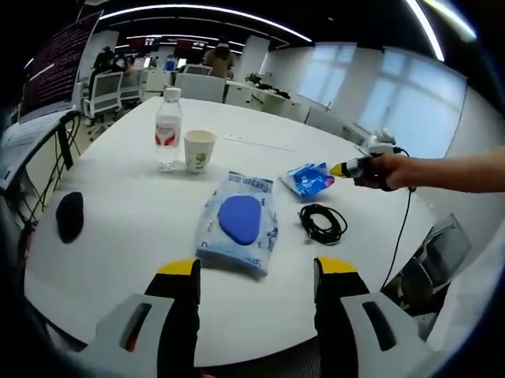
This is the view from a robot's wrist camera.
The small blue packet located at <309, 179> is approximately 3.1 inches in width.
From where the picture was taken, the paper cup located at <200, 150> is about 12.3 inches away.
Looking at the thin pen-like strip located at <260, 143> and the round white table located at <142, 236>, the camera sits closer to the round white table.
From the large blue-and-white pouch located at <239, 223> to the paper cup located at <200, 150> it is 6.4 inches.
